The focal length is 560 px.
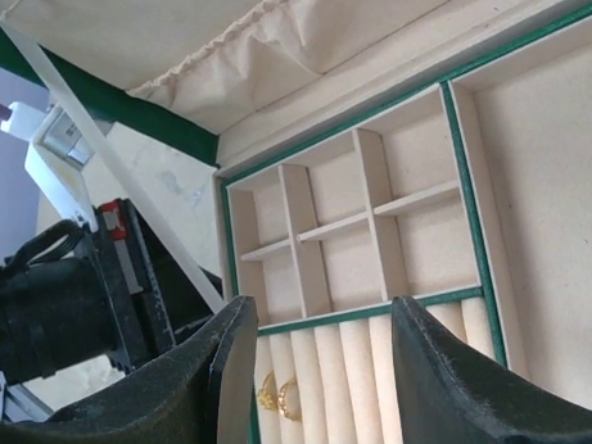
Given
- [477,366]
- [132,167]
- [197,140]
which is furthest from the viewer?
[132,167]

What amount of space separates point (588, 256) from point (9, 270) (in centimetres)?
26.0

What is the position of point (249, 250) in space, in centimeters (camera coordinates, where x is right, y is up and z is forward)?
(-2.5, -1.7, 31.4)

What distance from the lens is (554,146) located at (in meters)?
0.20

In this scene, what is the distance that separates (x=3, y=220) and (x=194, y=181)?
351 millimetres

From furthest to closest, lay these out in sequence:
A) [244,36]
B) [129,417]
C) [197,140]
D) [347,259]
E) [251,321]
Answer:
[197,140] > [347,259] > [244,36] > [251,321] > [129,417]

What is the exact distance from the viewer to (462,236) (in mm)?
224

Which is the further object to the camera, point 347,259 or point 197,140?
point 197,140

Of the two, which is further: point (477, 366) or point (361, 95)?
point (361, 95)

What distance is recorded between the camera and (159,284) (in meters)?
0.31

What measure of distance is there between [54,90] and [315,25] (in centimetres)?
12.6

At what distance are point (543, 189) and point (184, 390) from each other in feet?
0.55

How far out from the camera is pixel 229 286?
310 mm

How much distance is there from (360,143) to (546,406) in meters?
0.19

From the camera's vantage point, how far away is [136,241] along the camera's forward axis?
0.30 m

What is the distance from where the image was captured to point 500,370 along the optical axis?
92 millimetres

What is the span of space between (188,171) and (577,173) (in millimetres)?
321

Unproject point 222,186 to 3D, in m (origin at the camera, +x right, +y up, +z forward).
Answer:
(-0.041, 0.020, 0.321)

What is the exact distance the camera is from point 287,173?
0.945 feet

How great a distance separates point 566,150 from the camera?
199 millimetres

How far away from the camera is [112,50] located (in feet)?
0.89

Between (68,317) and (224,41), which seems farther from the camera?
(68,317)

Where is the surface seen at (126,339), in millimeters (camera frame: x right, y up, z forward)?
(-85, -59, 283)
